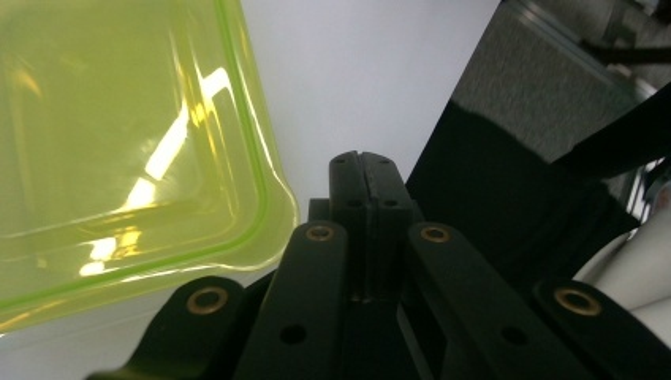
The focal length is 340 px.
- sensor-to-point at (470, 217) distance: 28 cm
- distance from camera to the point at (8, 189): 14 cm
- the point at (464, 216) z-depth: 28 cm
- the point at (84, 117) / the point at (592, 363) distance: 19 cm
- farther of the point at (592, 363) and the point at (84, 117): the point at (84, 117)
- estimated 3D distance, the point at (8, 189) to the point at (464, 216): 28 cm
